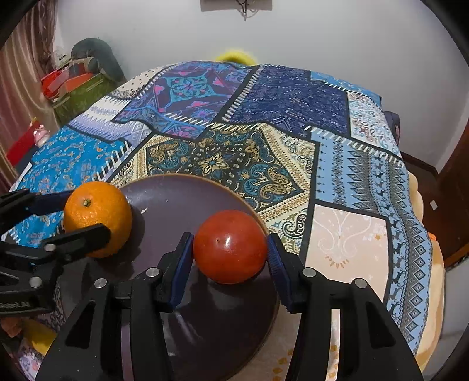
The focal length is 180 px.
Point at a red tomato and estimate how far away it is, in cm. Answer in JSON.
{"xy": [230, 247], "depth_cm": 10.0}
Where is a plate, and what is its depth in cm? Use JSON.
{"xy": [176, 205], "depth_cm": 16.5}
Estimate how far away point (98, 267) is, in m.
0.13
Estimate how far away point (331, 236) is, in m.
0.14
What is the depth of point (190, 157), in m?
0.22
